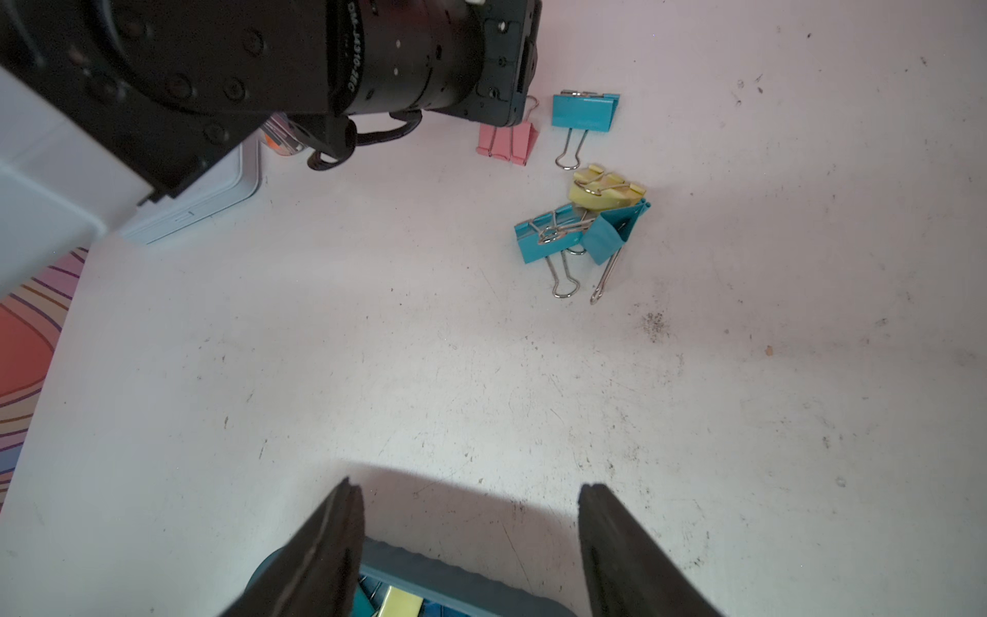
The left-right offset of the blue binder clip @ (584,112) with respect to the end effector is 0.088 metres right.
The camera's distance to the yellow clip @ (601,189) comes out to 0.264 metres.
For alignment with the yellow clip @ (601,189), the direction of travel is right.
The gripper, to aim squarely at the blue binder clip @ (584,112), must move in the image up.
